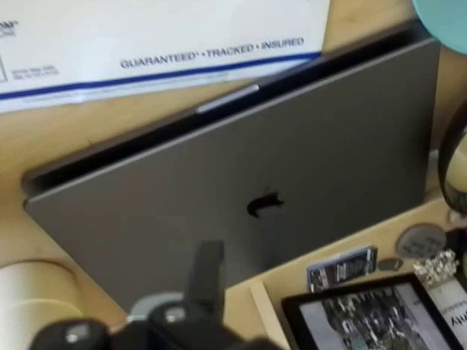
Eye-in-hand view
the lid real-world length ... 36.8 cm
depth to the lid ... 49.3 cm
